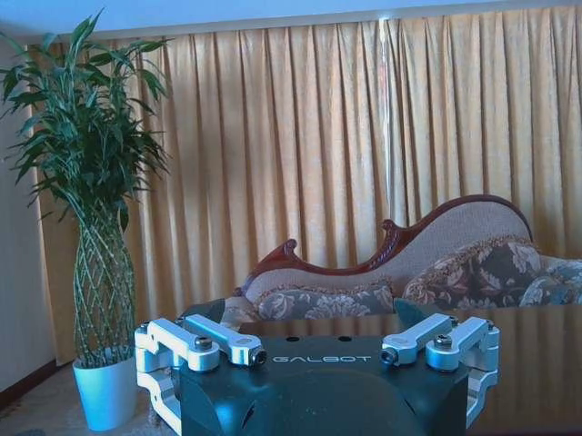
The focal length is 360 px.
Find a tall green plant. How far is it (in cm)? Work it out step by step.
Location: (92, 150)
Endpoints: (83, 21), (83, 365)
Apparent size = 365 - 21 = 344 px
Physical size ≈ 171.3 cm
Depth = focal length · physical size / apparent size = 360 · 171.3 / 344 = 179.3 cm
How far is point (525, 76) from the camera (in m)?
2.52
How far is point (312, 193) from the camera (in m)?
2.54
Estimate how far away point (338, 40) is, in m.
2.50
